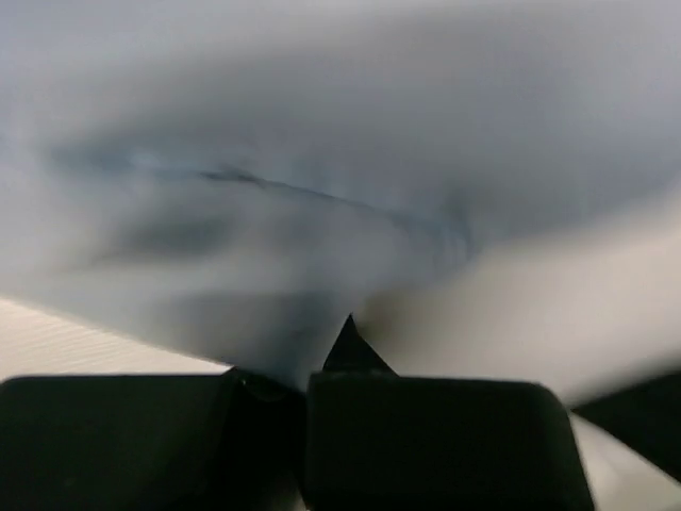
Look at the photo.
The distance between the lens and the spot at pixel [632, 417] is eighteen centimetres.
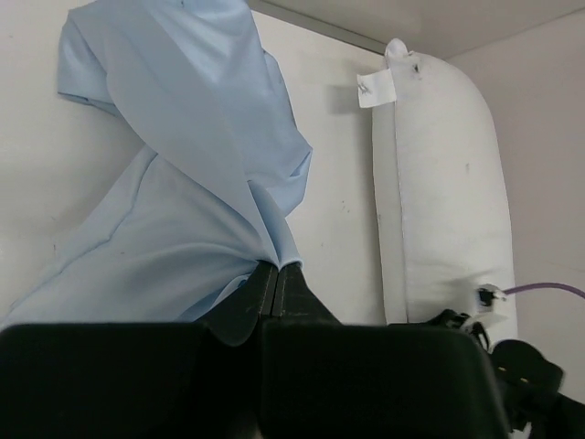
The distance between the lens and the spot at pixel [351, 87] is sixty-five centimetres.
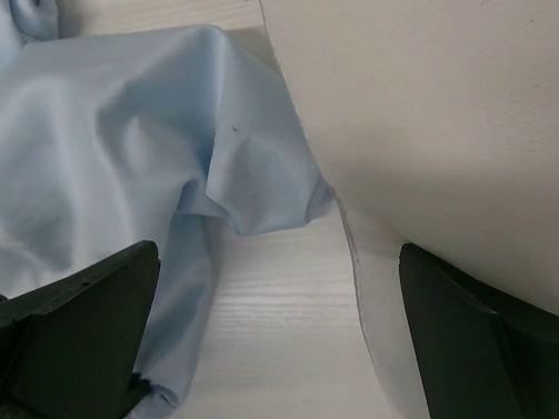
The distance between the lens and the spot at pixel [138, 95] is twenty-two centimetres.
